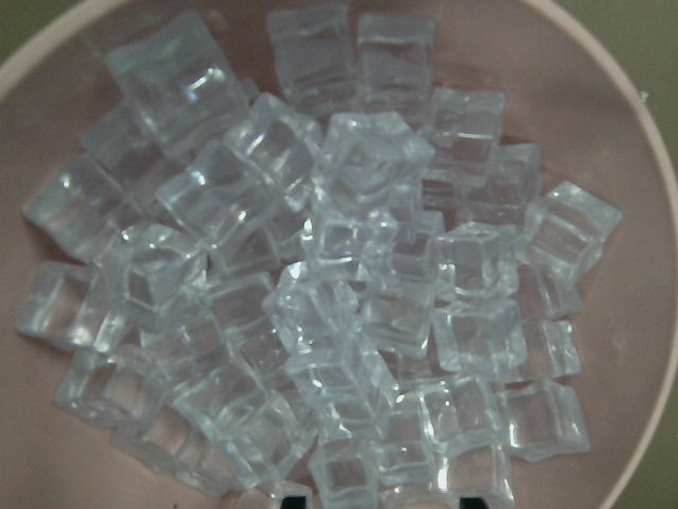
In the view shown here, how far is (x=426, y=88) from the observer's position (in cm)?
13.9

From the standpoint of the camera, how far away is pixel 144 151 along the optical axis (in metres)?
0.13

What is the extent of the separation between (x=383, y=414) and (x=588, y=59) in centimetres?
11.9

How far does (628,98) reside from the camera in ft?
0.40

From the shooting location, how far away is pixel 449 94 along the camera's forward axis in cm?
14.7

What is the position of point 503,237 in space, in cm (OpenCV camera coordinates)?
(5.4, -0.5, 16.0)

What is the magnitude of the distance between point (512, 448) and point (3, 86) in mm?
175

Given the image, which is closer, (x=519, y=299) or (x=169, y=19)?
(x=169, y=19)

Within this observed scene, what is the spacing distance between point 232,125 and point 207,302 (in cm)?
5.5

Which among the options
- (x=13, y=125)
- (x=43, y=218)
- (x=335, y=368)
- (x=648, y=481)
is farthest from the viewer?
(x=648, y=481)

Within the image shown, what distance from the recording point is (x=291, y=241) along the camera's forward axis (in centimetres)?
15.4

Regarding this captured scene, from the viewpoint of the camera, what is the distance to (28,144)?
0.363 feet

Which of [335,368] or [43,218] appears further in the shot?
[335,368]

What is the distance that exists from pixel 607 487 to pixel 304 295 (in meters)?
0.12

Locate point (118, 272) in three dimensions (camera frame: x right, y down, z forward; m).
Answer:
(-0.063, 0.005, 0.141)

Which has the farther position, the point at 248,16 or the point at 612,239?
the point at 612,239

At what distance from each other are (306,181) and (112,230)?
56mm

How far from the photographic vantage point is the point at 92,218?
0.14 metres

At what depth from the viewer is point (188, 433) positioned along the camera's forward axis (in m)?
0.16

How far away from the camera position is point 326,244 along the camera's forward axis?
0.467ft

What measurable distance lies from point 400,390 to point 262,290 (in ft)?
0.20

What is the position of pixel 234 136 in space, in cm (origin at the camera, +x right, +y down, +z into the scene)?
(-2.8, -3.1, 13.1)

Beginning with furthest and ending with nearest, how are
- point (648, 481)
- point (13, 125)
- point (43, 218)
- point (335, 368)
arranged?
point (648, 481) > point (335, 368) > point (43, 218) > point (13, 125)
